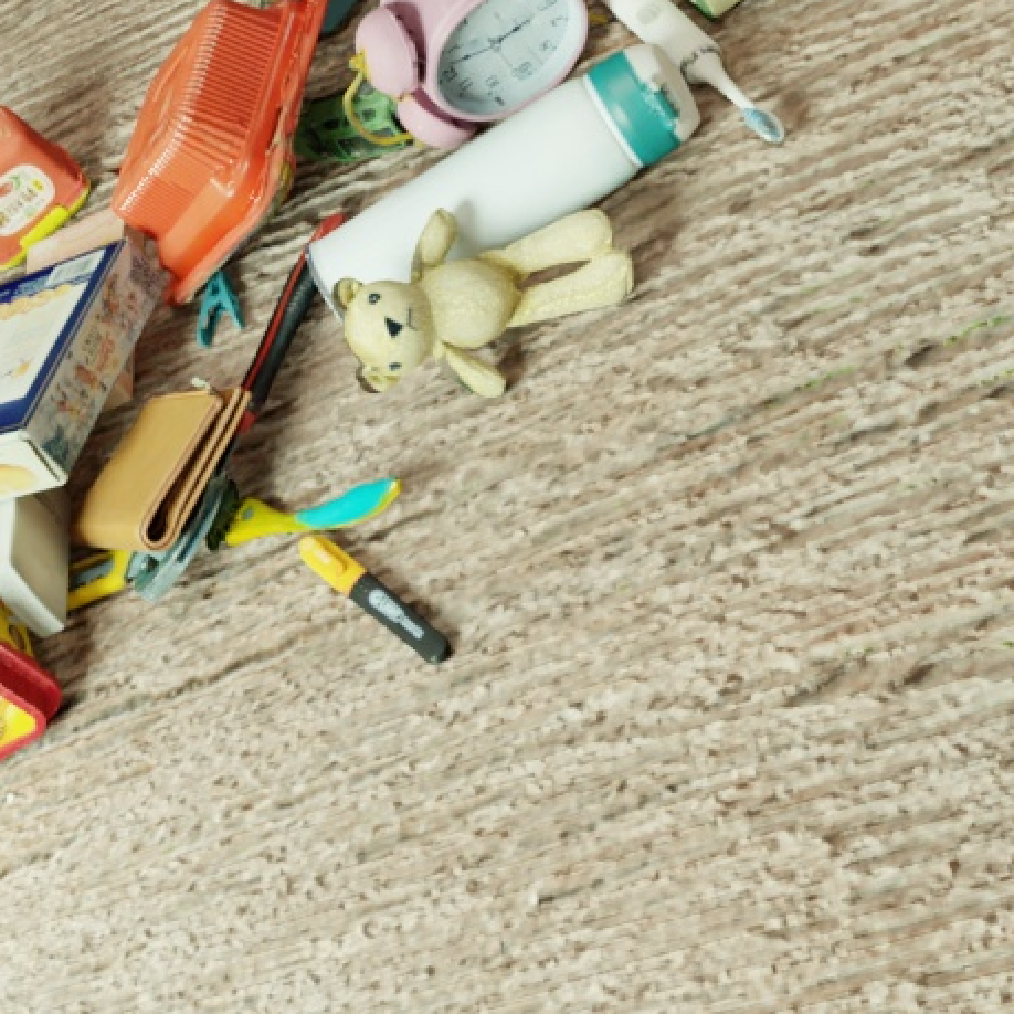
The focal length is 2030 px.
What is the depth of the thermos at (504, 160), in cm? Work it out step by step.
Edge pixels: (331, 296), (682, 74)
Actual size across the line of sight ~ 23.0 cm
Apparent size = sqrt((682 - 331)**2 + (296 - 74)**2) = 415 px
Depth = focal length * actual size / apparent size = 2030 * 23.0 / 415 = 112.5 cm
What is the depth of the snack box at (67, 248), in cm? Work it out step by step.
Edge pixels: (30, 246), (129, 401)
Actual size across the line of sight ~ 11.9 cm
Apparent size = sqrt((129 - 30)**2 + (401 - 246)**2) = 184 px
Depth = focal length * actual size / apparent size = 2030 * 11.9 / 184 = 131.3 cm
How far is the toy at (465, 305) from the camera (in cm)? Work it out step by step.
Edge pixels: (361, 383), (602, 211)
Actual size across the line of sight ~ 15.6 cm
Apparent size = sqrt((602 - 361)**2 + (383 - 211)**2) = 296 px
Depth = focal length * actual size / apparent size = 2030 * 15.6 / 296 = 107.0 cm
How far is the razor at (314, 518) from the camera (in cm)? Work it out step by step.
Edge pixels: (231, 521), (400, 493)
Actual size across the line of sight ~ 9.2 cm
Apparent size = sqrt((400 - 231)**2 + (521 - 493)**2) = 171 px
Depth = focal length * actual size / apparent size = 2030 * 9.2 / 171 = 109.2 cm
